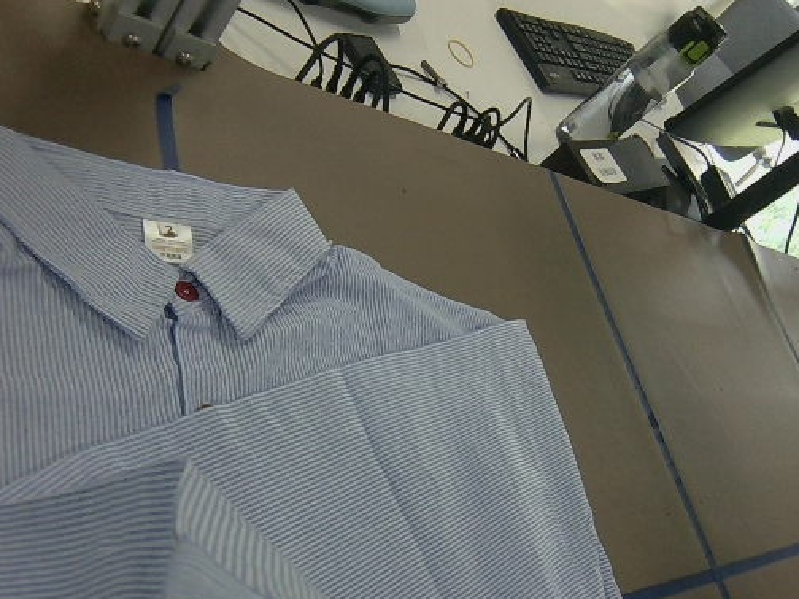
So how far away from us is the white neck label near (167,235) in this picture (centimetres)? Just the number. 39.0
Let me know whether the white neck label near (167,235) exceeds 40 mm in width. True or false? False.
